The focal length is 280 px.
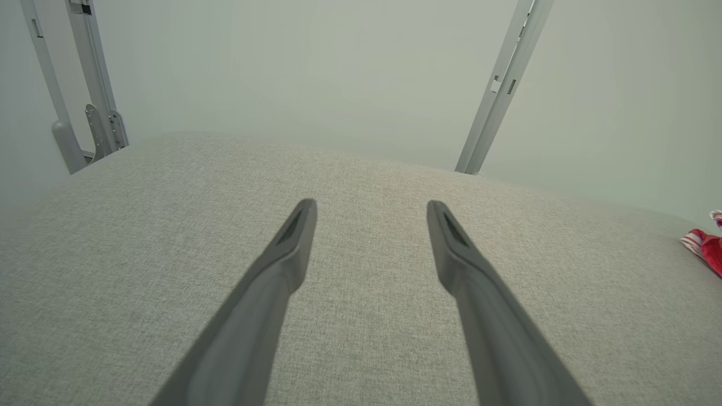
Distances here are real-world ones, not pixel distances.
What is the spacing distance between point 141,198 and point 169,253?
0.320 feet

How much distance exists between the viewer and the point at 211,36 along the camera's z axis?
629 mm

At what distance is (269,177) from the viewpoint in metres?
0.34

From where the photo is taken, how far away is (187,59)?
66.2 centimetres

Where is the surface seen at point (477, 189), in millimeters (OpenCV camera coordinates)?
(178, -22, 421)

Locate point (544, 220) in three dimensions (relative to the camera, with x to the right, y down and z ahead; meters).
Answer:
(0.245, 0.024, 0.368)

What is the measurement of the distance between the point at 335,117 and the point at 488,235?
528 millimetres

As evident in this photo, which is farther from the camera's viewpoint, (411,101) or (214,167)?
(411,101)

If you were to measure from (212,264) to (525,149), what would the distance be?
796mm

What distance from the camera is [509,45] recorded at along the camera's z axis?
0.61 metres

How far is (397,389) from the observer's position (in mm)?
178

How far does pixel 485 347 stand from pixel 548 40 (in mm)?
783

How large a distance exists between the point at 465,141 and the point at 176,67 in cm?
77.1

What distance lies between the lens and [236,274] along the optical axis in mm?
223

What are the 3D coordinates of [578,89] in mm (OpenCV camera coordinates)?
(532, -277, 652)

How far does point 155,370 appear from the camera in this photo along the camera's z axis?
16.3 centimetres

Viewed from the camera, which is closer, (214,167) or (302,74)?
(214,167)

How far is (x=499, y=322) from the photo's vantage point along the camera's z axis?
0.06m

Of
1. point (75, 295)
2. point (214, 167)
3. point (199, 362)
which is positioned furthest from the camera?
point (214, 167)

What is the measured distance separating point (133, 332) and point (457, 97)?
72.4cm

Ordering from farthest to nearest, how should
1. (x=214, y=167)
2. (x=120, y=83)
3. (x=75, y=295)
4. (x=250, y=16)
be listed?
(x=120, y=83) > (x=250, y=16) > (x=214, y=167) > (x=75, y=295)

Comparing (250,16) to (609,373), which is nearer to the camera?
(609,373)

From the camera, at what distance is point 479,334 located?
66 mm
